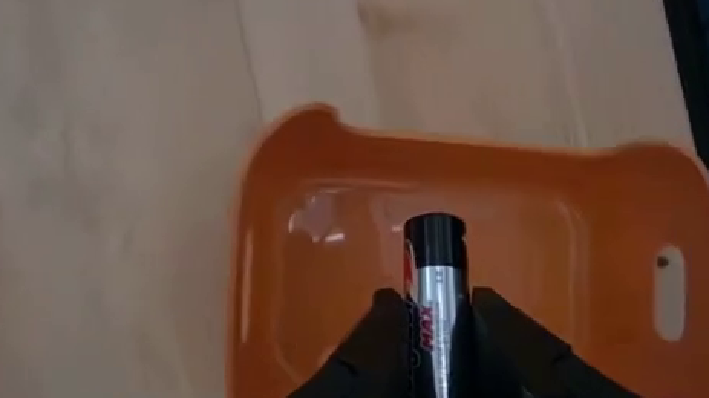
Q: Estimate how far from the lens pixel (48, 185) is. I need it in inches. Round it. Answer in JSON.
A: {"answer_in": 7}
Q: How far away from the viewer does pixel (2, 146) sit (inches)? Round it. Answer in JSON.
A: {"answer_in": 7}
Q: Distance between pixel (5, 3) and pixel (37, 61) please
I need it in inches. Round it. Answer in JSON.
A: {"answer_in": 1}
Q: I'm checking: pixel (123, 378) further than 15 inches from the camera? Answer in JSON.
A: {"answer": false}
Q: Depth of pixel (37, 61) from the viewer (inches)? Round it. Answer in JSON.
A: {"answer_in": 7}
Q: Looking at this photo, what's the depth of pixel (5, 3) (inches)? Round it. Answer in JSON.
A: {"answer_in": 7}
